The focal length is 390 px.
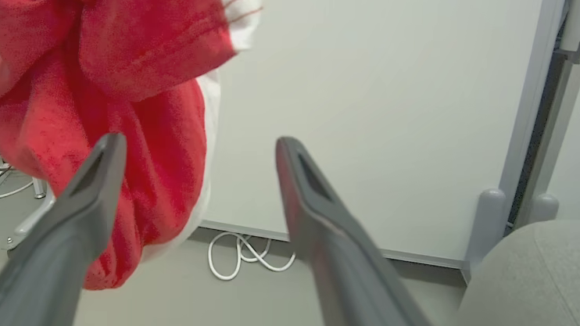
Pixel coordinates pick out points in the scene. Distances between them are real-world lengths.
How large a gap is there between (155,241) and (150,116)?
0.065 meters

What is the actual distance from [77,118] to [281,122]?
0.623 m

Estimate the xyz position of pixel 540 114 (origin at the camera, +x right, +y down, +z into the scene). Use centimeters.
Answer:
(40.4, -8.2, 71.0)

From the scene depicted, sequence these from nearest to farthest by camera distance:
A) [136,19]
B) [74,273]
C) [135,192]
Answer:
[74,273]
[136,19]
[135,192]

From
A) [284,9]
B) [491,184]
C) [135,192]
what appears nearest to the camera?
[135,192]

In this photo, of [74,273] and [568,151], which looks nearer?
[74,273]

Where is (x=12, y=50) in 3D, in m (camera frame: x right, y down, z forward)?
(-0.102, -0.041, 0.121)

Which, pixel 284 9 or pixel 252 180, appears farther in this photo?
pixel 252 180

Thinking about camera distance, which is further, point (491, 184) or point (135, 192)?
point (491, 184)

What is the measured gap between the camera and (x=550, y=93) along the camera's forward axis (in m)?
0.691

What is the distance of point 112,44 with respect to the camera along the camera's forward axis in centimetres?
11.8

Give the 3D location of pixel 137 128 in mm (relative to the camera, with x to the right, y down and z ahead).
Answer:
(-67, -15, 160)

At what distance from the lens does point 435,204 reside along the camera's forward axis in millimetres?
796

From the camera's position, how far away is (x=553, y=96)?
0.692 m

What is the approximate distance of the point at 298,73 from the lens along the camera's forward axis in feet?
2.336

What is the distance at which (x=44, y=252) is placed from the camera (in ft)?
0.216

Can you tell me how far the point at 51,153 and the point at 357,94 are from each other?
2.079ft

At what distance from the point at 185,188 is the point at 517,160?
0.708 metres

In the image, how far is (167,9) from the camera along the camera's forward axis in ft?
0.359

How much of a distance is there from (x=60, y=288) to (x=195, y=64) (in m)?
0.078

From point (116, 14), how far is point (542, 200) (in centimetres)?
81.7

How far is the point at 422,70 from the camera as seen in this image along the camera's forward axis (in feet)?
2.257

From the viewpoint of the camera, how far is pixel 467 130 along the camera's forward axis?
2.379ft
